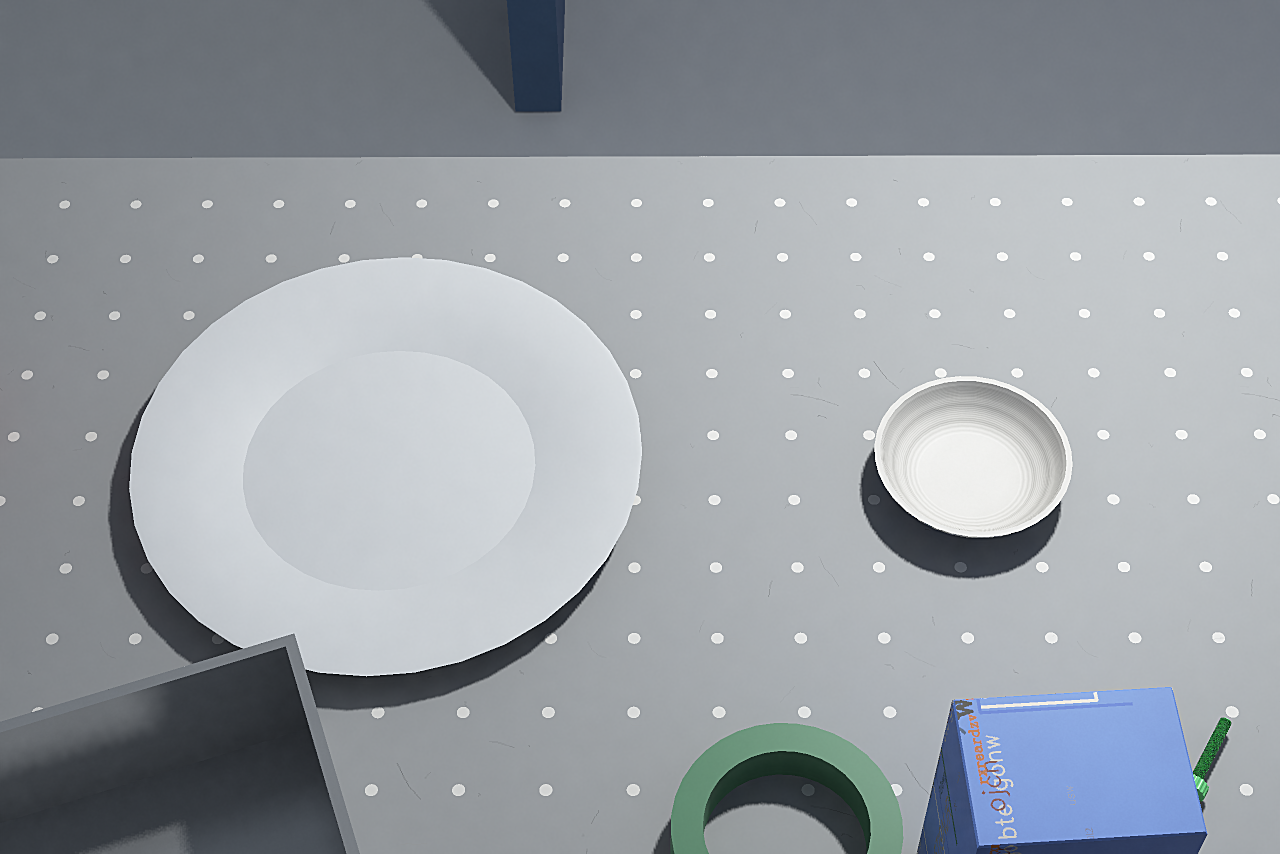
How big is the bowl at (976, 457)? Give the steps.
Real size ~ 10.0 cm
Endpoints: (875, 457), (1071, 457)
Apparent size = 1071 - 875 = 196 px
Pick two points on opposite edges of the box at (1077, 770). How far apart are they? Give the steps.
Real size ~ 10.6 cm
Endpoints: (936, 770), (1191, 770)
Apparent size = 1191 - 936 = 255 px
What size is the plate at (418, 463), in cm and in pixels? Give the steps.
Real size ~ 26.3 cm
Endpoints: (129, 488), (641, 445)
Apparent size = sqrt((641 - 129)**2 + (488 - 445)**2) = 514 px
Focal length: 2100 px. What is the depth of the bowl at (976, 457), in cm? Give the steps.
Distance = focal length * real size / apparent size = 2100 * 10.0 / 196 = 107.1 cm
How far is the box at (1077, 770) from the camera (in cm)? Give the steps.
Distance = focal length * real size / apparent size = 2100 * 10.6 / 255 = 87.3 cm
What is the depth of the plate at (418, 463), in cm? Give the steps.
Distance = focal length * real size / apparent size = 2100 * 26.3 / 514 = 107.5 cm
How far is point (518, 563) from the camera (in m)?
1.054
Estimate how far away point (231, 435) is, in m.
1.105
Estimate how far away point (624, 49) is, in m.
2.445
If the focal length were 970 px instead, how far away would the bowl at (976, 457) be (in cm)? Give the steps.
Distance = focal length * real size / apparent size = 970 * 10.0 / 196 = 49.5 cm
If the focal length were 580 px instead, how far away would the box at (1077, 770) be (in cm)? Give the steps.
Distance = focal length * real size / apparent size = 580 * 10.6 / 255 = 24.1 cm
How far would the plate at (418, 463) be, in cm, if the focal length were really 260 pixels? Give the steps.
Distance = focal length * real size / apparent size = 260 * 26.3 / 514 = 13.3 cm
